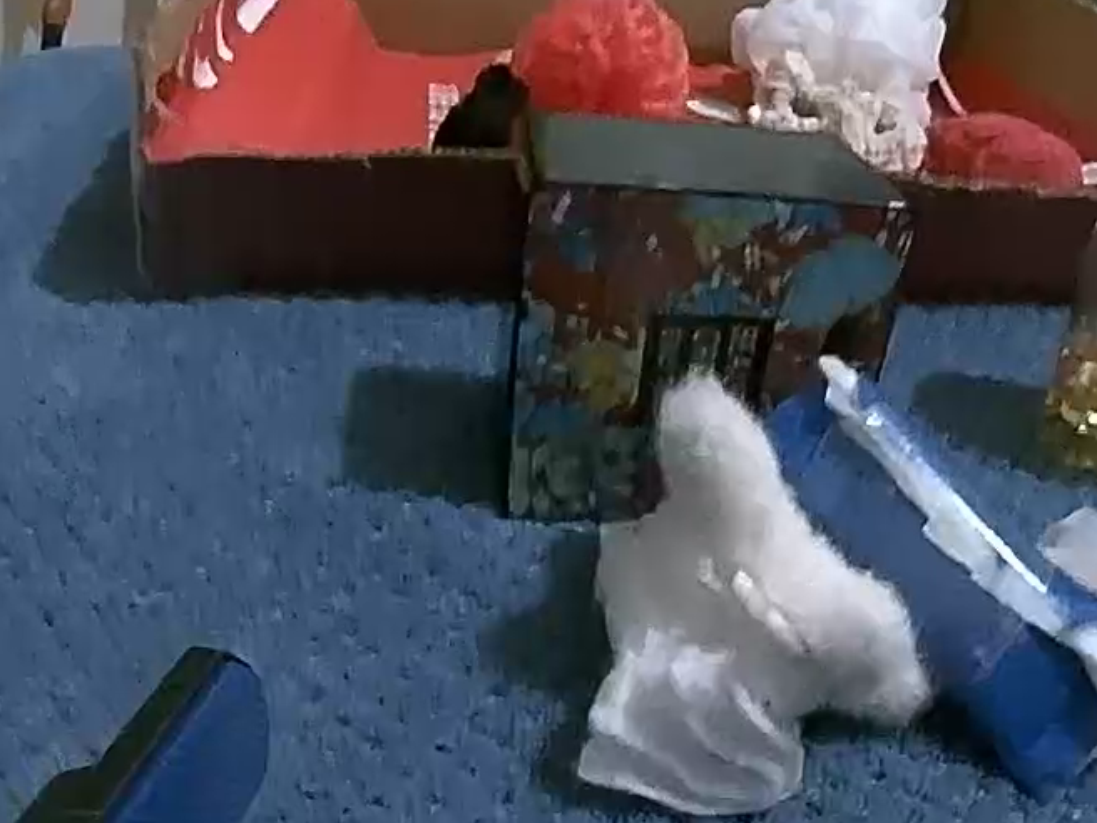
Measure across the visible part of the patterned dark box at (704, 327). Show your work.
Real size ≈ 6.6 cm
Edge pixels: (518, 312), (885, 343)
Size in the image = √((885 − 518)² + (343 − 312)²) = 368 px
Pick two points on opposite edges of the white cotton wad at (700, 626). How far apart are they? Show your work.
Real size ≈ 3.8 cm
Edge pixels: (591, 715), (817, 533)
Size in the image = √((817 − 591)² + (715 − 533)²) = 290 px
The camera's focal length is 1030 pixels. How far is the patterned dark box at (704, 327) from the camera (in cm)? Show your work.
Depth = focal length × real size / size in the image = 1030 × 6.6 / 368 = 18.5 cm
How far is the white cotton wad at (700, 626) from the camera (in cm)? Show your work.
Depth = focal length × real size / size in the image = 1030 × 3.8 / 290 = 13.5 cm
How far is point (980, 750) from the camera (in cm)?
14.8
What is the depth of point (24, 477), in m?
0.169
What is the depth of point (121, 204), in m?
0.283
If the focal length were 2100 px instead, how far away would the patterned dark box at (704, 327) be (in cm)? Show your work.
Depth = focal length × real size / size in the image = 2100 × 6.6 / 368 = 37.7 cm
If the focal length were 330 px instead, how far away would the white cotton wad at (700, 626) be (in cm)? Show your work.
Depth = focal length × real size / size in the image = 330 × 3.8 / 290 = 4.3 cm
